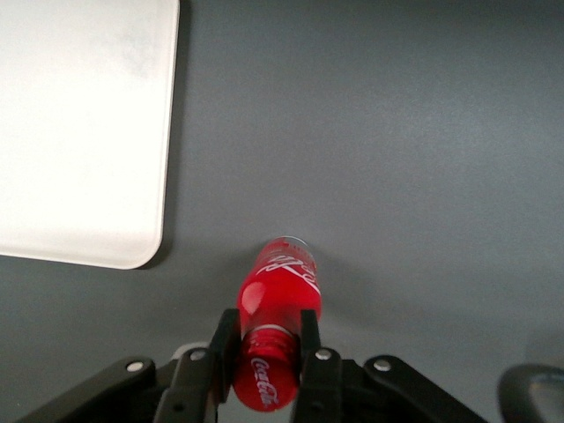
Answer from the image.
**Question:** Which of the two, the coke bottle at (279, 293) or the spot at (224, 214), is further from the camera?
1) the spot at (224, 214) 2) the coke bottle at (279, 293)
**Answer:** 1

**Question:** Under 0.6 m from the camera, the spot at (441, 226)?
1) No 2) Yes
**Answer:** 2

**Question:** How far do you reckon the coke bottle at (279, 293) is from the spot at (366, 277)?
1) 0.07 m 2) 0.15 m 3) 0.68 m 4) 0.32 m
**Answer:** 2

